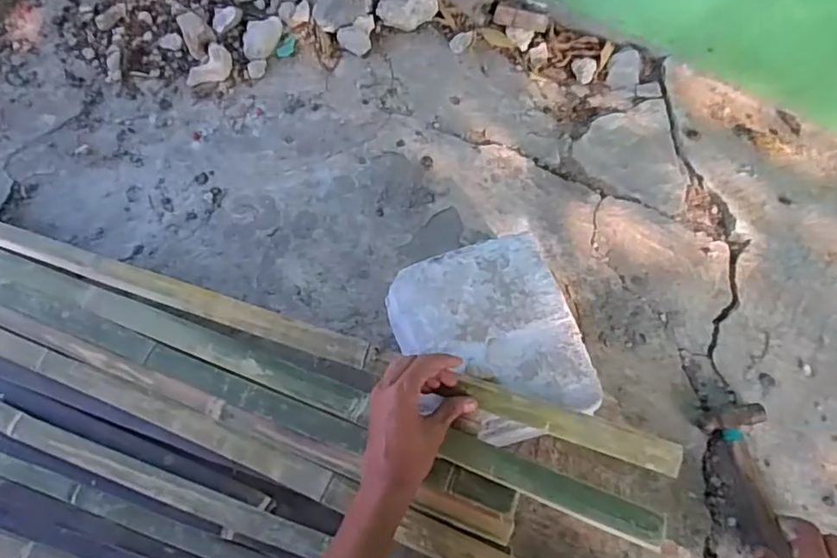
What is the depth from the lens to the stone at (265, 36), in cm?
96.9
